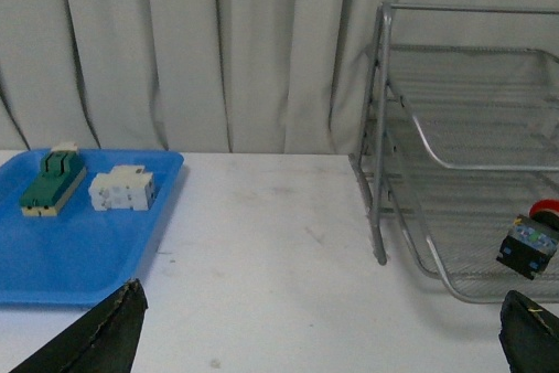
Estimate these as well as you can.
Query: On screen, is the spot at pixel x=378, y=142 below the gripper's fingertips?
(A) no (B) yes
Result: (A)
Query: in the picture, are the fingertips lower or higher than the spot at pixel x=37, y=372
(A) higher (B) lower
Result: (A)
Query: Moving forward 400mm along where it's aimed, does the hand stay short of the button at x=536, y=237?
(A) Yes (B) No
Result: (B)
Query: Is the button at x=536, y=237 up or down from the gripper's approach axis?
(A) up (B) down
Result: (B)
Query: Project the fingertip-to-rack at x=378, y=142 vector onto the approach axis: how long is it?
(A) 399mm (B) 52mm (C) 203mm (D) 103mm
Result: (A)
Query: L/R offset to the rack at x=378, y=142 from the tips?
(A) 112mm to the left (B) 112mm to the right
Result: (B)
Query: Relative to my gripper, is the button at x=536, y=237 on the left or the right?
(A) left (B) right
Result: (B)
